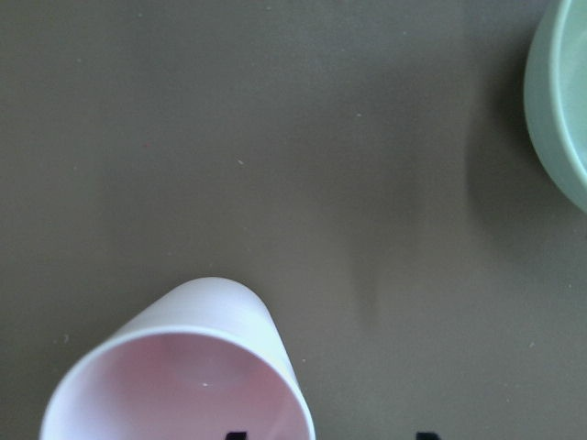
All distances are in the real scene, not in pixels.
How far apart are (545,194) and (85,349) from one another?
0.231m

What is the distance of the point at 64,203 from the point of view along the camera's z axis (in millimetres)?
199

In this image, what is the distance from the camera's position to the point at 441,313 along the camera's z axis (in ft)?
0.667

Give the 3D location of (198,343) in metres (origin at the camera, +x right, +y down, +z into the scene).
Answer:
(-0.045, 0.059, 0.201)

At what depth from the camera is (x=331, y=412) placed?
0.206 m

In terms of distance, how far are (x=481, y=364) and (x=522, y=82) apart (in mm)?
135

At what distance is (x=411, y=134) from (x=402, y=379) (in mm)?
118

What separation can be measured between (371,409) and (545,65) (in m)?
0.165

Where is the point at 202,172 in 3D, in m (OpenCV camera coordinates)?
(-0.043, -0.022, 0.199)

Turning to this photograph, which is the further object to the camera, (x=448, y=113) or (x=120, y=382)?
(x=448, y=113)

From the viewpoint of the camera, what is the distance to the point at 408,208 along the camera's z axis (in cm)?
20.0

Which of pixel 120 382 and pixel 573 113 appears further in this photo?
pixel 573 113

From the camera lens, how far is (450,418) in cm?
20.7

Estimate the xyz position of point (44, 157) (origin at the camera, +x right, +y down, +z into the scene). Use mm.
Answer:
(-117, -29, 198)

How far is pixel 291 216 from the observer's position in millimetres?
200

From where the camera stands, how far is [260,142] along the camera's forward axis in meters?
0.198

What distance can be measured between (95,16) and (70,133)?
2.15 inches

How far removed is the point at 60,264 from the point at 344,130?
0.488ft

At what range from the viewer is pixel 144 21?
0.637 ft

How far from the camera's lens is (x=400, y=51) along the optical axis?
0.195 metres
